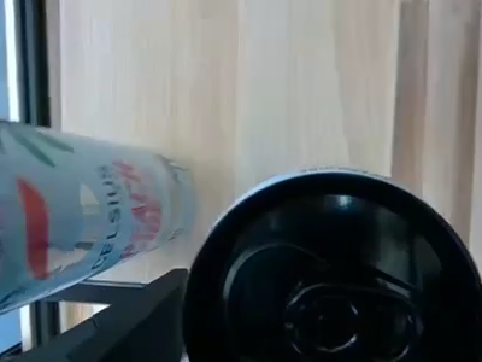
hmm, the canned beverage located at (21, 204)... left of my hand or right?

left

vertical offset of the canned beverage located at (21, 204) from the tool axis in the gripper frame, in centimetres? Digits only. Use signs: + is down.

-2.8

